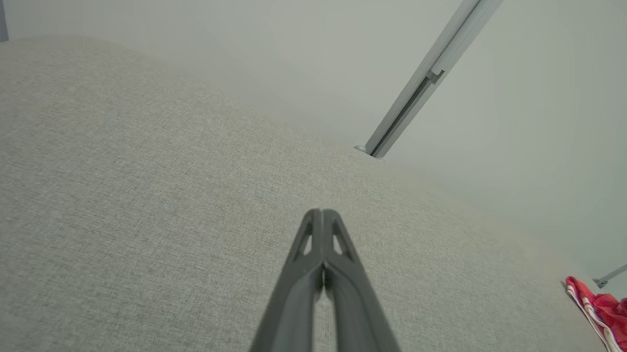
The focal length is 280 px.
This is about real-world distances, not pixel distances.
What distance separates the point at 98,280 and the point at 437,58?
730 millimetres

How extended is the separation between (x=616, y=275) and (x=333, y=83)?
50.55 inches

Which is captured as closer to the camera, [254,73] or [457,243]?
[457,243]

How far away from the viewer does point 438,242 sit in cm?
33.6

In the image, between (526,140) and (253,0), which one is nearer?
(253,0)

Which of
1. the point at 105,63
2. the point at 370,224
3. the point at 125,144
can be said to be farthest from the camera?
the point at 105,63

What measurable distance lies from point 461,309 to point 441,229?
4.78 inches

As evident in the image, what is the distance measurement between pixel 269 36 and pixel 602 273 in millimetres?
1422

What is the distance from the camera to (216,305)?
17.8cm

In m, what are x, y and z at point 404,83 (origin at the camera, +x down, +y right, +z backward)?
(-0.229, 0.227, -0.702)

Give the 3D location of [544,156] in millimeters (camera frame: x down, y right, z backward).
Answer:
(-56, 643, -742)

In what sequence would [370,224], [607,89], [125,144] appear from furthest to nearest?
[607,89], [370,224], [125,144]

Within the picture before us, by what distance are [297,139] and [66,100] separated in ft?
0.794

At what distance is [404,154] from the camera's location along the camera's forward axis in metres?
0.795

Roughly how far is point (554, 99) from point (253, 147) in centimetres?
75.4

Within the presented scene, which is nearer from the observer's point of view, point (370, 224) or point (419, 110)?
point (370, 224)

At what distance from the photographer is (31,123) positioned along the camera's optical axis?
9.08 inches

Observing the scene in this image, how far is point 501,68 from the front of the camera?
2.106 feet

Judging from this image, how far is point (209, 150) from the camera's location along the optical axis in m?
0.290

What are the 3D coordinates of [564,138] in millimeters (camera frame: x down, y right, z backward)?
(-103, 670, -707)

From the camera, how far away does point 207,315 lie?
0.566ft

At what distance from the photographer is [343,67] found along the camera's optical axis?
69.6 cm

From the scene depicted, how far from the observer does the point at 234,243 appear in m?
0.217
